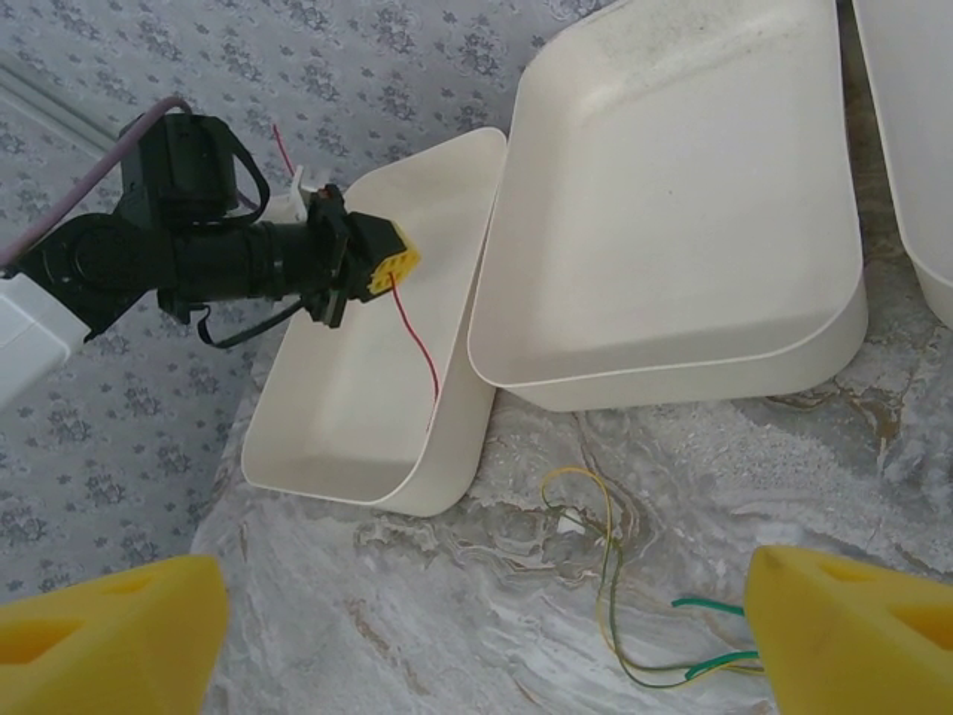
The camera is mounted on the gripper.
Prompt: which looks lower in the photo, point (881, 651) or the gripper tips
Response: Point (881, 651) is lower in the photo.

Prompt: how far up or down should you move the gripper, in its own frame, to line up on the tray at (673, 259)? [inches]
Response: It's 1.9 in down in the gripper's frame.

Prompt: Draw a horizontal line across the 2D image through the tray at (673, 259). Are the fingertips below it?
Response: Yes.

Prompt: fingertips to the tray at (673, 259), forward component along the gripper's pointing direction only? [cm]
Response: I'd say 36.4 cm.

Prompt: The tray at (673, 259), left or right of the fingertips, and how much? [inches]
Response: 5.9 in to the right, roughly.

